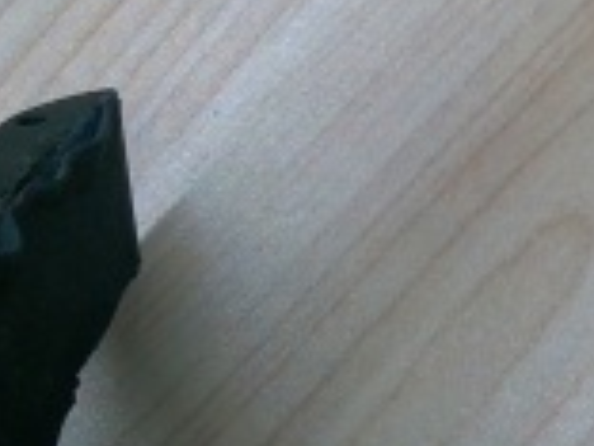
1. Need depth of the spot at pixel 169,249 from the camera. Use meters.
0.105 m.
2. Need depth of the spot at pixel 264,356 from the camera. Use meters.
0.099 m.
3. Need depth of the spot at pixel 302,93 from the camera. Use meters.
0.110 m.
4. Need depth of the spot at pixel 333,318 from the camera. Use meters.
0.099 m.
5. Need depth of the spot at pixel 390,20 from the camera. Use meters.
0.113 m.
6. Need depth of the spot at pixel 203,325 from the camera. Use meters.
0.101 m.
